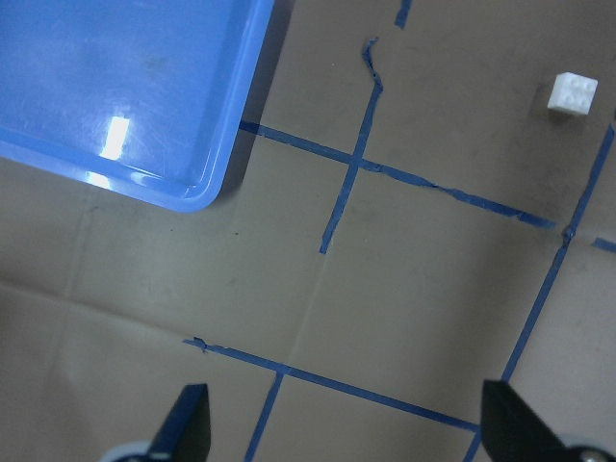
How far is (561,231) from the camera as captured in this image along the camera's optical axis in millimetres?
469

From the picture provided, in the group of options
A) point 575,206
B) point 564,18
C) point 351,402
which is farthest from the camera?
point 351,402

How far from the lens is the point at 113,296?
48.4cm

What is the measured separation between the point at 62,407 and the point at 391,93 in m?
0.50

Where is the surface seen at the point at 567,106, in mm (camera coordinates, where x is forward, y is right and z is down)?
(426, 246, -119)

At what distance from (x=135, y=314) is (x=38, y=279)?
0.360 feet

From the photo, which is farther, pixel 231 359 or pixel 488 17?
pixel 231 359

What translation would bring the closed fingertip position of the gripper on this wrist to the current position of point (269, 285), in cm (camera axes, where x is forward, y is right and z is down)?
(32.0, -5.6, 0.1)

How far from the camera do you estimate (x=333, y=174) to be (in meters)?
0.46

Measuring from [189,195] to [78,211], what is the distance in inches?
5.01

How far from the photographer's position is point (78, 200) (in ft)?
1.53

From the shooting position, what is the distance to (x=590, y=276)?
0.48 metres

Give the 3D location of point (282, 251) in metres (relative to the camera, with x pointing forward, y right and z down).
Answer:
(0.473, -0.029, 0.022)

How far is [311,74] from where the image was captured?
44.2 cm

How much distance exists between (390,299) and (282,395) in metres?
0.16

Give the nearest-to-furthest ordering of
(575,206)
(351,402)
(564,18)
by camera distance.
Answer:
(564,18)
(575,206)
(351,402)

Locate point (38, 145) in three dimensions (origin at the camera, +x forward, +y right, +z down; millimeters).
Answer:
(442, -269, -85)

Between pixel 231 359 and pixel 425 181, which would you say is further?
pixel 231 359

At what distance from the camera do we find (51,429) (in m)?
0.51

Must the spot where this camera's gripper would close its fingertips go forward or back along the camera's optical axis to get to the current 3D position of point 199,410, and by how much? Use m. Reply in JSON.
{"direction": "back", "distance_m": 0.027}

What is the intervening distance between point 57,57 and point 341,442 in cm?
50.7

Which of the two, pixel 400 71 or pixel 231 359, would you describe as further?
pixel 231 359

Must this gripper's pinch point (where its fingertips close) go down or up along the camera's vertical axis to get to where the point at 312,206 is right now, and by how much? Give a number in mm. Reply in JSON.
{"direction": "up", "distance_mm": 83}

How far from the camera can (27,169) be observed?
46.0 cm

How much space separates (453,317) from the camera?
48.6 cm

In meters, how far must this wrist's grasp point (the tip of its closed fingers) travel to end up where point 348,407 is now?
0.37

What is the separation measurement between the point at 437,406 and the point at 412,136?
30.1 cm
